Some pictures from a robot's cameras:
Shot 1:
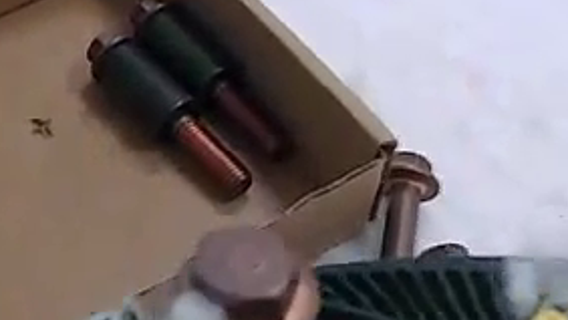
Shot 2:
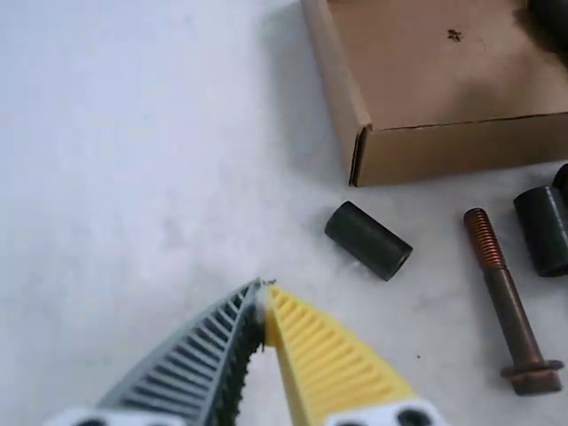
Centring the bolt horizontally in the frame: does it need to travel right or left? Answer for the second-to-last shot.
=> right
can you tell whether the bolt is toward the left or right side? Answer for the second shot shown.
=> right
